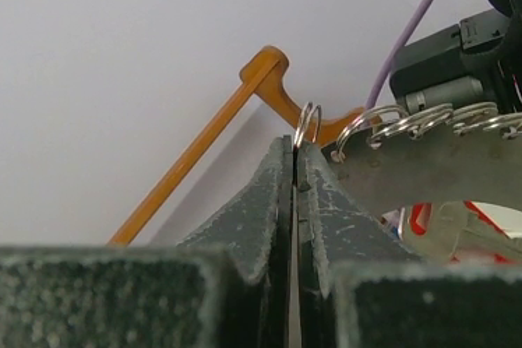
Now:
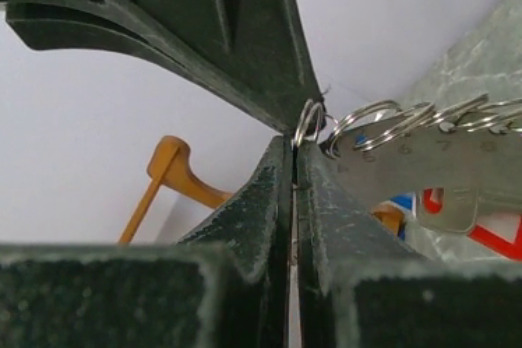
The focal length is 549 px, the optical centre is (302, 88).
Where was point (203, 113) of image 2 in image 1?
[302, 31]
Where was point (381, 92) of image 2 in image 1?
hidden
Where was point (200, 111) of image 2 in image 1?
[300, 27]
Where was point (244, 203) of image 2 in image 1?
on the gripper
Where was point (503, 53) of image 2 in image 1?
out of view
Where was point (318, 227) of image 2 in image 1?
on the gripper
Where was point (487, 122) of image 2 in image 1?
moved
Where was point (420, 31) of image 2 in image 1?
out of view
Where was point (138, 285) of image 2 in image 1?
on the gripper
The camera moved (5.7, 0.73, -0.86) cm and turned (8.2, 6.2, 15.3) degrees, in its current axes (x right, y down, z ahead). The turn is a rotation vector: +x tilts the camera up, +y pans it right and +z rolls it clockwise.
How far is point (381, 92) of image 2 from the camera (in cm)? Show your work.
Match in image 1: hidden, so can't triangulate
Depth by eye ≈ 100.4 cm
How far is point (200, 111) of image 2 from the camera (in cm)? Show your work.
Match in image 1: (300, 27)
Lens distortion: small
Without the rotation = (300, 27) rotated by (-8.2, -6.2, -15.3) degrees = (235, 115)
Disparity in x = 235 − 200 = 35 px
Pixels from centre = 235 − 302 = -67 px
Depth = (focal length × move right − pixels from centre × move ahead) ÷ disparity = (549 × 5.7 − (-67) × (-0.86)) ÷ 35 = (3129.3 − 57.62) ÷ 35 = 3071.68 ÷ 35 = 87.8 cm
